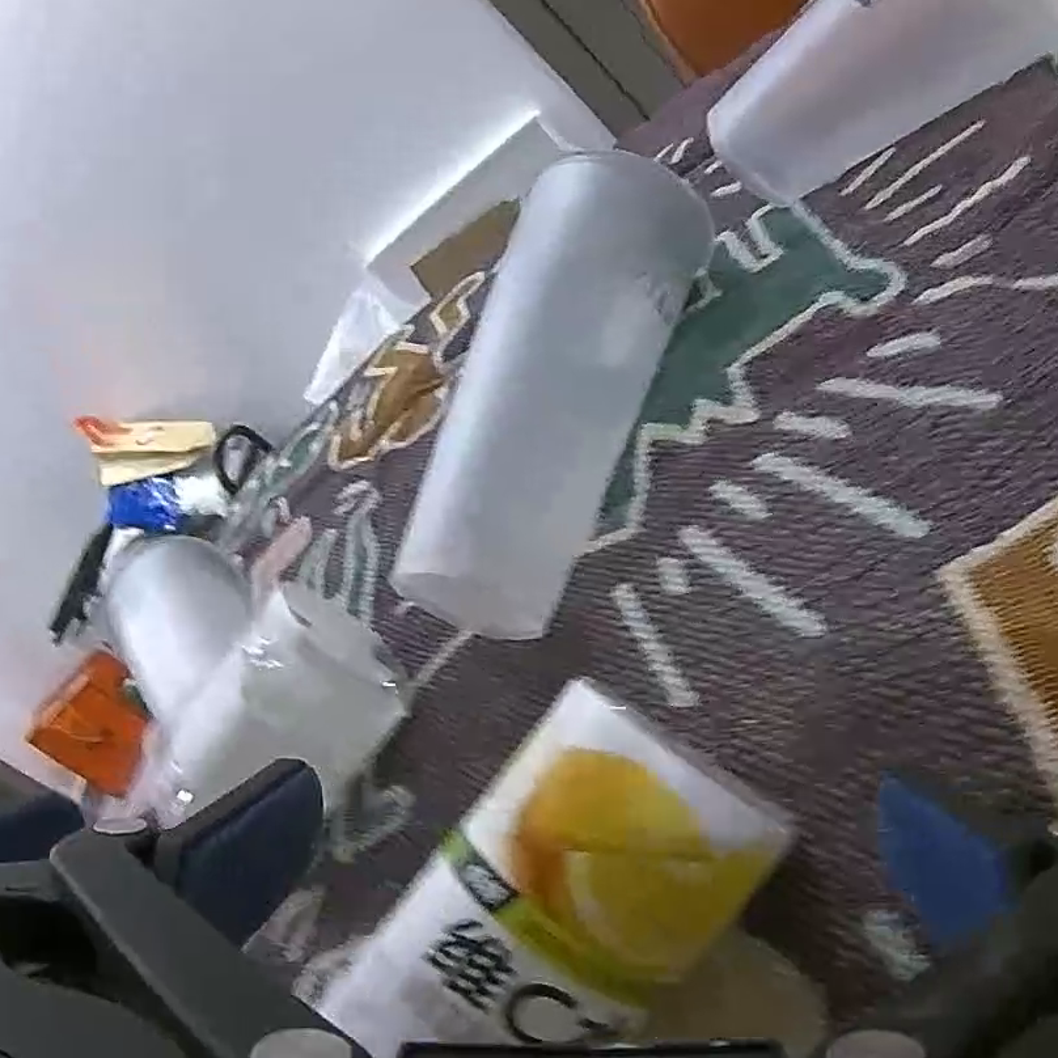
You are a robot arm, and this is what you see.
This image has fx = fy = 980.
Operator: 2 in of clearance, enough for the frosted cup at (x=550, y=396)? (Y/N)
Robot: N
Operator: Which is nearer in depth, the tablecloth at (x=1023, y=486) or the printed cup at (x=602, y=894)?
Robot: The printed cup.
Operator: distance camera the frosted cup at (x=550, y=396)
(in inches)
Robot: Maybe 12.9 in.
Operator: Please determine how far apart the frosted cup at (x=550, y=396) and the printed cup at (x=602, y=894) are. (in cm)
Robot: About 19.1 cm.
